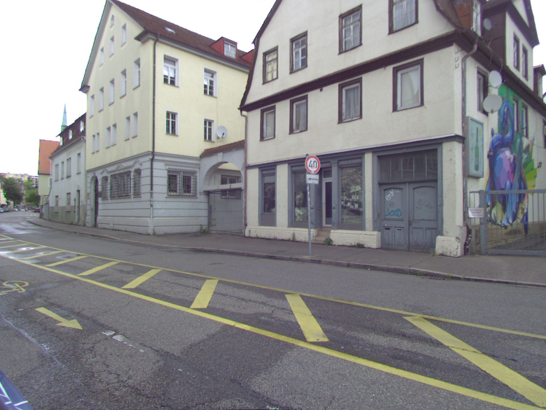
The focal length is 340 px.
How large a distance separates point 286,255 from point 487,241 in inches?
248

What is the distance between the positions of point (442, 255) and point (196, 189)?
47.5ft

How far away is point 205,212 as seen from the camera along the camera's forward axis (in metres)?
20.9

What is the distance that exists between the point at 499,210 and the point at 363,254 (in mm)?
6104

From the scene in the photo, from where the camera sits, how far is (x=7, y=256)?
1073 cm

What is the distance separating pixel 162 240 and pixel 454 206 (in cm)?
1283

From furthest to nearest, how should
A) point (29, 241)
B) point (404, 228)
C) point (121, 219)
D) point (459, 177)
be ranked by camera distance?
1. point (121, 219)
2. point (29, 241)
3. point (404, 228)
4. point (459, 177)

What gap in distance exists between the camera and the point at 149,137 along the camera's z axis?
1867 cm

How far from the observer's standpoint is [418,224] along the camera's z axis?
1169 centimetres

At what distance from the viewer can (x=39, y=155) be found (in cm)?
5490

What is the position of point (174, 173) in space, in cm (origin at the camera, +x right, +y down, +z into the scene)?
(-582, -185, 2000)

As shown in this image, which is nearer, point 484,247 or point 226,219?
point 484,247

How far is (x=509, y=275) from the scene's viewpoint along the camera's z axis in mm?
8018

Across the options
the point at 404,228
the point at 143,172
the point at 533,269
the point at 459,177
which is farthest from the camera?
the point at 143,172

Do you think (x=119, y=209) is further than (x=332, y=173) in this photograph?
Yes

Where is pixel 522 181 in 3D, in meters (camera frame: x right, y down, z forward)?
(11.11, -1.03, 15.52)

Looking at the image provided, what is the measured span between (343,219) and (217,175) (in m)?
10.7

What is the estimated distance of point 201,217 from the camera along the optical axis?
2084cm

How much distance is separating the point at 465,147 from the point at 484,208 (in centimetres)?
196

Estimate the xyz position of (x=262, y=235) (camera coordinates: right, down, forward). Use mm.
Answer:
(-530, 1421, 16503)

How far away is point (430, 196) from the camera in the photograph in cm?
1146

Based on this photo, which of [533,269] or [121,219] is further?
[121,219]

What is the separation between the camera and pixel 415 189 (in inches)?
463
